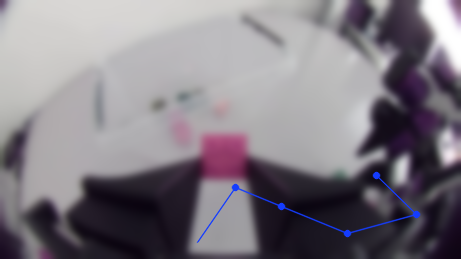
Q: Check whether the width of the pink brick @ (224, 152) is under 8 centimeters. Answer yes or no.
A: yes
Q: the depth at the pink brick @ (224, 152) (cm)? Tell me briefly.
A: Roughly 10.4 centimeters from the viewpoint.
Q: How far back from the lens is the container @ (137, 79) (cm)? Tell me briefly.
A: Looks like 28.3 centimeters.
